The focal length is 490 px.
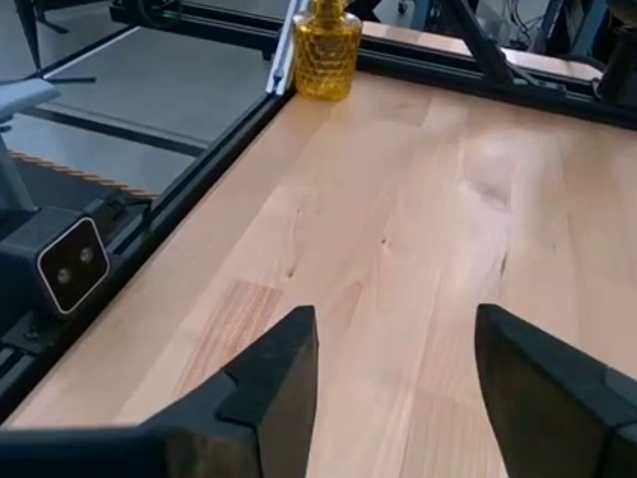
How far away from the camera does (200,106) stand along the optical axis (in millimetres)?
2344

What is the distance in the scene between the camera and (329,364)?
27.7 centimetres

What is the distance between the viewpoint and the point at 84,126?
2.12m

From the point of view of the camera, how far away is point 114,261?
12.55 inches

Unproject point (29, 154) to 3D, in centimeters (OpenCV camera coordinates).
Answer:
(-110.4, -32.4, 195.1)

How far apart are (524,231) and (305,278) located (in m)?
0.18

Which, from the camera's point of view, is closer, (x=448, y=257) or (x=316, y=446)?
(x=316, y=446)

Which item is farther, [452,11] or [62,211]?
[452,11]

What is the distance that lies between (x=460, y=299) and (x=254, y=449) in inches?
11.21

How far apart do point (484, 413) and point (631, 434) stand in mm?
220

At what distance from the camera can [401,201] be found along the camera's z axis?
1.324 ft

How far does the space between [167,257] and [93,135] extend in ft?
6.46

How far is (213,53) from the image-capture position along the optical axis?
2857mm

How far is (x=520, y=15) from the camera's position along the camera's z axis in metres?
3.06

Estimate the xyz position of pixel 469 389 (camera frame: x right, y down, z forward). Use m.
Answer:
(0.084, 0.084, 0.269)

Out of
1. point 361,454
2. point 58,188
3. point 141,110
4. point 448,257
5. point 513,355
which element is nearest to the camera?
point 513,355

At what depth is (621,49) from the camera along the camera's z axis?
0.52 m

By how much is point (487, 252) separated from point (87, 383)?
27.3cm

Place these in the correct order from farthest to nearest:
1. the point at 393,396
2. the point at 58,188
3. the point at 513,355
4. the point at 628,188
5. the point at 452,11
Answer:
the point at 58,188 → the point at 452,11 → the point at 628,188 → the point at 393,396 → the point at 513,355

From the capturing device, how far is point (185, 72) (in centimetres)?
264.3

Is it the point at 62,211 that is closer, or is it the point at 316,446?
the point at 316,446

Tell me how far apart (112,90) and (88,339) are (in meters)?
2.43

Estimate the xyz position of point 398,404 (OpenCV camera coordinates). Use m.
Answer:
(0.043, 0.088, 0.259)
